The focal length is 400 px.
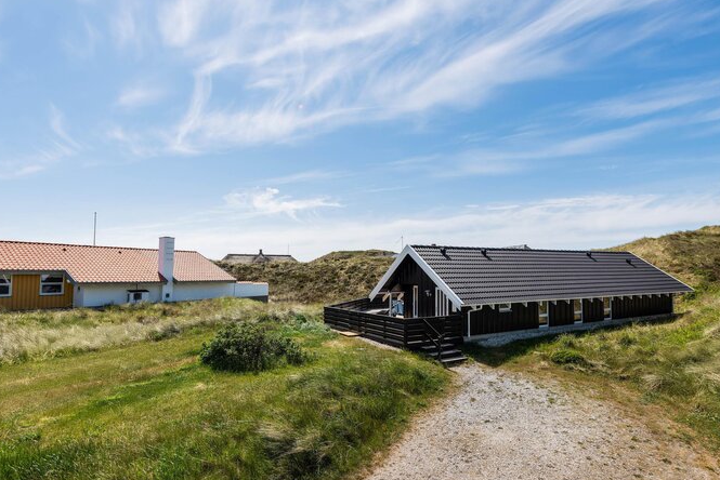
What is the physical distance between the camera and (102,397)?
36.1 ft

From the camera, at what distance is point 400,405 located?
10.8 m

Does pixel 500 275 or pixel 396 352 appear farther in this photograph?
pixel 500 275

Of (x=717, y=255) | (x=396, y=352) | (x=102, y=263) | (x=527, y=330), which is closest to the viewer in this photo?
(x=396, y=352)

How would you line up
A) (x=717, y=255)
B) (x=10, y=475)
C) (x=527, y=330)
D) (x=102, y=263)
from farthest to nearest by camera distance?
(x=717, y=255) → (x=102, y=263) → (x=527, y=330) → (x=10, y=475)

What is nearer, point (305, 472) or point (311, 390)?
point (305, 472)

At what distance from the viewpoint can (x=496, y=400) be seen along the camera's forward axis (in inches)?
467

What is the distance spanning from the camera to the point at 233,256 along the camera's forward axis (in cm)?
7573

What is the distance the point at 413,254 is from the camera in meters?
21.2

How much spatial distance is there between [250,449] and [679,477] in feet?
27.5

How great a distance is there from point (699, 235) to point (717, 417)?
4756 centimetres

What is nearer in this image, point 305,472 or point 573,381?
point 305,472

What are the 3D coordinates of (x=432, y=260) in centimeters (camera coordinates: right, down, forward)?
(376, 107, 2079)

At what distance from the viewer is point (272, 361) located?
1387cm

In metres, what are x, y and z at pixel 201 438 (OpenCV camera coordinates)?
(-3.16, 3.98, 7.90)

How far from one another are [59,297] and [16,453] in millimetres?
28281

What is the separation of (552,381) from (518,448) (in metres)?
5.96

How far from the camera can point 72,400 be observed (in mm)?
10807

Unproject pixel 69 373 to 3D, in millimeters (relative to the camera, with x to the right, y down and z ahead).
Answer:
(-10295, 4763, 14029)

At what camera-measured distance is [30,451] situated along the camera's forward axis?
7431 mm

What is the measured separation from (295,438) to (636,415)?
9.29 metres

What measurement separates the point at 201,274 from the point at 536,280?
30.0 meters

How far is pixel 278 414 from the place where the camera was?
29.2 feet
